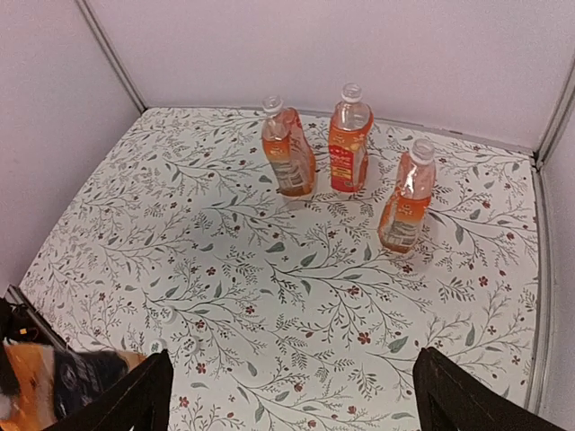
Prompt: If the round bottle cap at [168, 314]'s image x-coordinate (increasing rightward) were mistakenly reported using the white cap at [352, 90]'s, would the value be too small or too large? Return JSON.
Response: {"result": "too large"}

Prompt: Sweeping the round bottle cap at [168, 314] away from the white cap at [352, 90] means moving it which way in the image, left or right? Return JSON.
Response: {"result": "left"}

